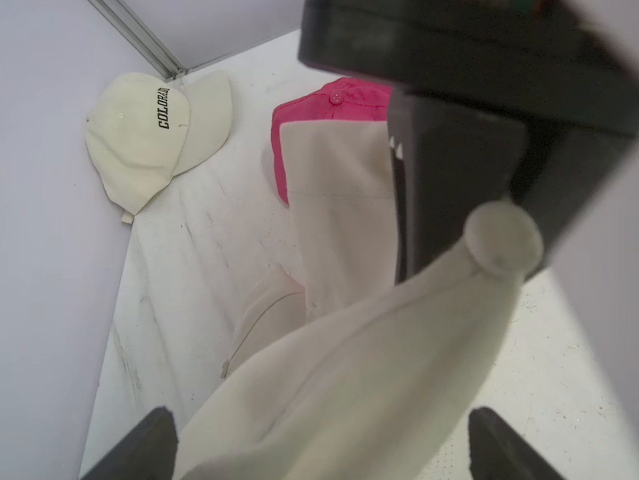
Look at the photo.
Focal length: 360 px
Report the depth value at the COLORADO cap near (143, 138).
538 millimetres
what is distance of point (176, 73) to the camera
712 millimetres
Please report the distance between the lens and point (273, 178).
487 millimetres
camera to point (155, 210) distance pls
558 millimetres
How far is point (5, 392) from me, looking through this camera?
412 millimetres
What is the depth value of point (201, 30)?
658 millimetres
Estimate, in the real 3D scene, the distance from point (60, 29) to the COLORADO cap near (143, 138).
197 millimetres
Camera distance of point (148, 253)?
530 millimetres
